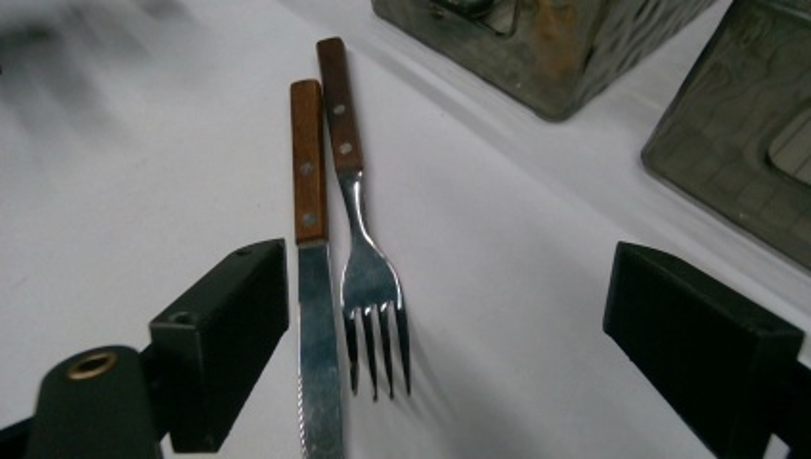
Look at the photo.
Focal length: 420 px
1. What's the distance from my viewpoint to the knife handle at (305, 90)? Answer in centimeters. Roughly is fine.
Roughly 21 centimeters
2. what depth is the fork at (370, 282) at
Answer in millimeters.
Roughly 168 millimeters
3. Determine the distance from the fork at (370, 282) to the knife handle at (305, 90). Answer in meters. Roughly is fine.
Roughly 0.11 meters
